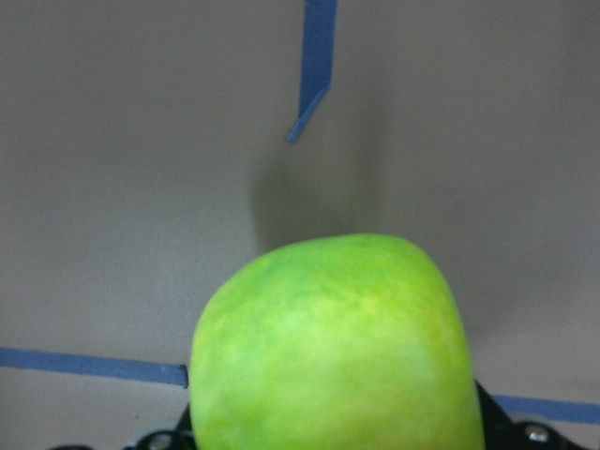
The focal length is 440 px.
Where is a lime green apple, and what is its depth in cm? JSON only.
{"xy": [330, 347], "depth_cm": 10.6}
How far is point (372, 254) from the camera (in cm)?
12.7
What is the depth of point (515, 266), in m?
0.15
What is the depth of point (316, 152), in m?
0.15
